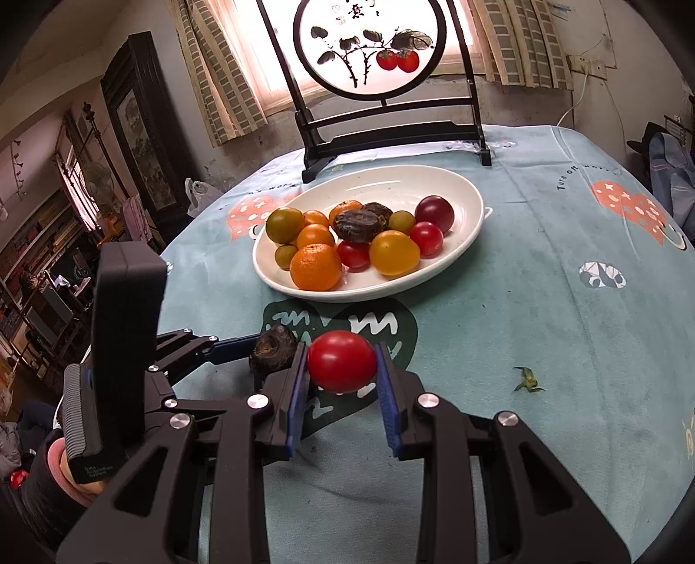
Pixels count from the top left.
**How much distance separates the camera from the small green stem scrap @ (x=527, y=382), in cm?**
13.1cm

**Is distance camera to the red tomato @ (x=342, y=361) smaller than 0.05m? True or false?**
false

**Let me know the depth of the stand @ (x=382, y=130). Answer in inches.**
18.1in

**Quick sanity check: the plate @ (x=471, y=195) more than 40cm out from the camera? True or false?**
false

